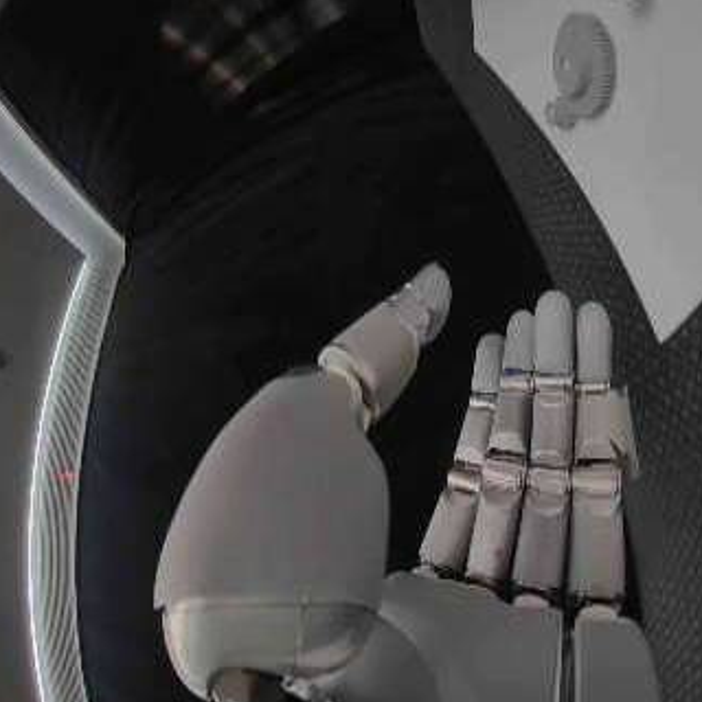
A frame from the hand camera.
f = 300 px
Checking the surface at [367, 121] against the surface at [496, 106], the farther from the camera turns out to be the surface at [367, 121].
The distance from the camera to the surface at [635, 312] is 0.144 metres.
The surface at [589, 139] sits 0.152 metres from the camera.
